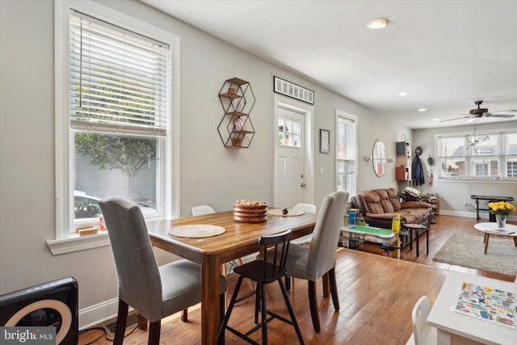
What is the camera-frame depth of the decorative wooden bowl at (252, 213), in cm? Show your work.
Opposite edges: (232, 213), (267, 214)
True size across the line of sight ≈ 26.3 cm
Apparent size = √((267 − 232)² + (214 − 213)²) = 35 px
Focal length ≈ 280 px
Depth = focal length × true size ÷ apparent size = 280 × 26.3 ÷ 35 = 210.4 cm
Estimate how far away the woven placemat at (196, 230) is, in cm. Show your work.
Opposite edges: (168, 231), (225, 231)
True size across the line of sight ≈ 36.9 cm
Apparent size = 225 − 168 = 57 px
Depth = focal length × true size ÷ apparent size = 280 × 36.9 ÷ 57 = 181.3 cm
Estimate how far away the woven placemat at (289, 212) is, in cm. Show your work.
Opposite edges: (267, 212), (305, 213)
True size across the line of sight ≈ 35.0 cm
Apparent size = √((305 − 267)² + (213 − 212)²) = 38 px
Depth = focal length × true size ÷ apparent size = 280 × 35.0 ÷ 38 = 257.9 cm
